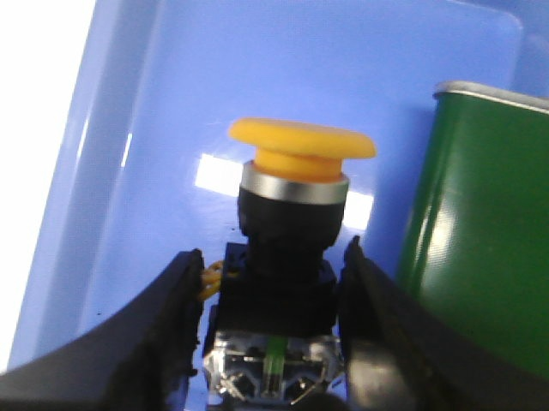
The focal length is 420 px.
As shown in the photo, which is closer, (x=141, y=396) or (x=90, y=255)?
(x=141, y=396)

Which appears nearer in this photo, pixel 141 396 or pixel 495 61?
pixel 141 396

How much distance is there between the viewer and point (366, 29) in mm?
257

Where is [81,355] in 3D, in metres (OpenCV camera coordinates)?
(-0.032, 0.028, 0.069)

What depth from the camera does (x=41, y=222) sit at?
0.238m

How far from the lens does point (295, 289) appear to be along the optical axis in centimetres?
11.1

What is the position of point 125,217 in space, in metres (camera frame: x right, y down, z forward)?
(-0.094, 0.020, 0.265)

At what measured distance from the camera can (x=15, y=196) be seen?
0.270 metres

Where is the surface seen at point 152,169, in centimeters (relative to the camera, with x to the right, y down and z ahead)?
(-7.7, -1.0, 26.4)

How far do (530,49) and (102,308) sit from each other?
296 mm

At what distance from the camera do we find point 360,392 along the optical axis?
102 mm

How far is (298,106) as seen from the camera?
0.848 ft

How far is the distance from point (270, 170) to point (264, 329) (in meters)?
0.042

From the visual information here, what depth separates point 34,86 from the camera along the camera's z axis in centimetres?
26.9

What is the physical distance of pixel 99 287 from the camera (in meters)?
0.265

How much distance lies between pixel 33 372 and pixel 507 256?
0.183 metres

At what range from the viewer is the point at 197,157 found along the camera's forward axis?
0.262 meters

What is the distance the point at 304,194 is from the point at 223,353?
48 mm

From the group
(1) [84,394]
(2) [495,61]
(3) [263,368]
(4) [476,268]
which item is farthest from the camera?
(2) [495,61]

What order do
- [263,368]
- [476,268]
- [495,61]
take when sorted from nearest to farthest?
1. [263,368]
2. [476,268]
3. [495,61]

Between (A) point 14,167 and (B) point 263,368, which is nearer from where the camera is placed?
(B) point 263,368

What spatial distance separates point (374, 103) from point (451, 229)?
99mm
